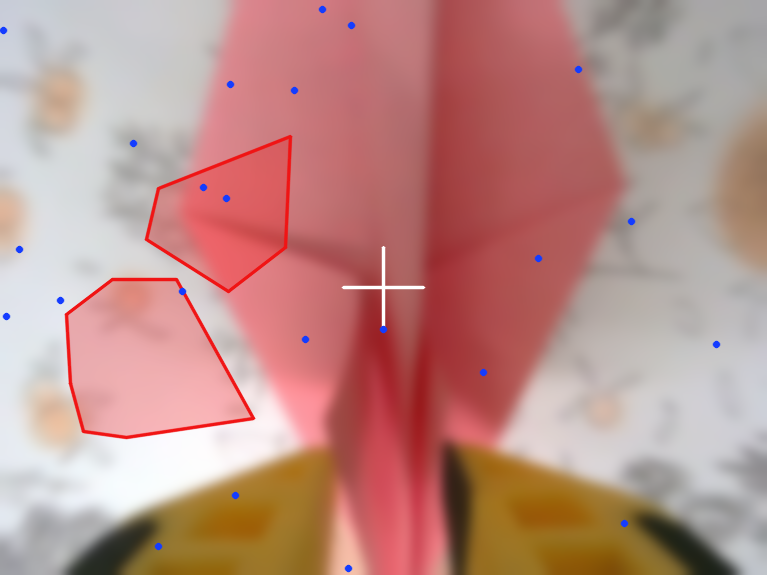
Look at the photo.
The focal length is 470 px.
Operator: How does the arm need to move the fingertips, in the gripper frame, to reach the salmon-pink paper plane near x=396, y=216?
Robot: Right 0.001m, up 0.038m and forward 0.045m
